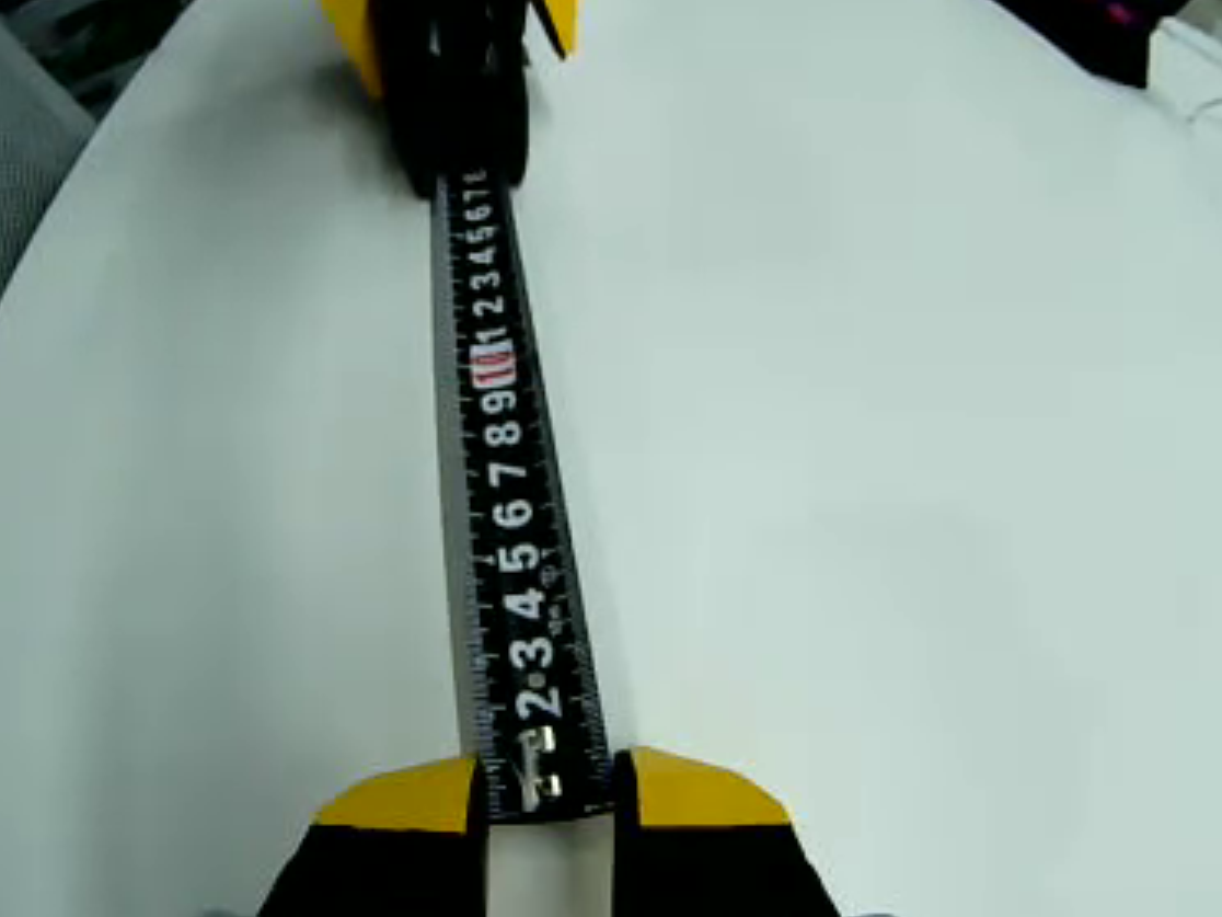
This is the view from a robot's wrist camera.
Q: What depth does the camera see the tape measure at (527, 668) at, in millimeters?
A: 126 millimeters.
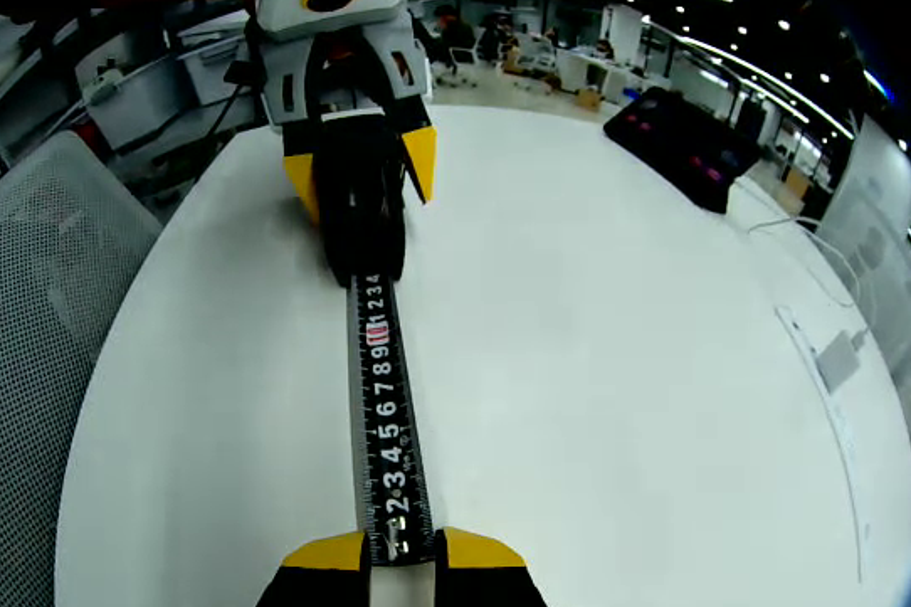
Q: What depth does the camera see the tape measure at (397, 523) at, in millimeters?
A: 117 millimeters.
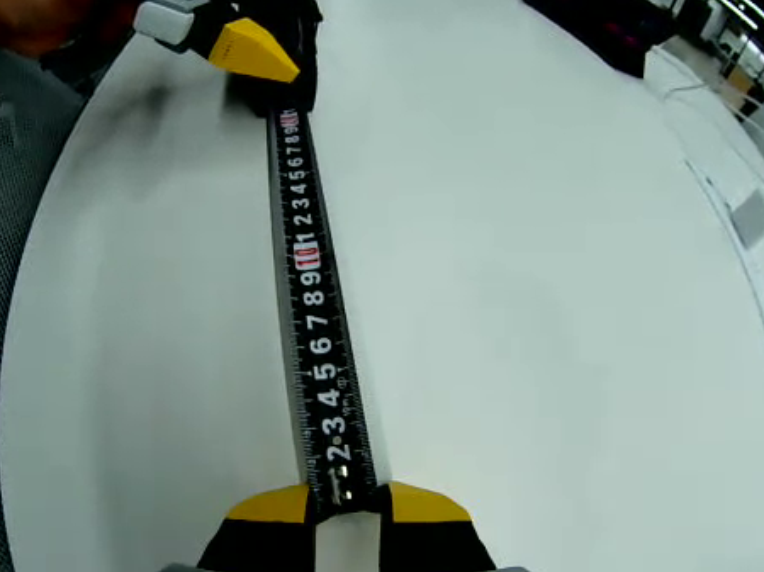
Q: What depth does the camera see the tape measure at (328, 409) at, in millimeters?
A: 117 millimeters.
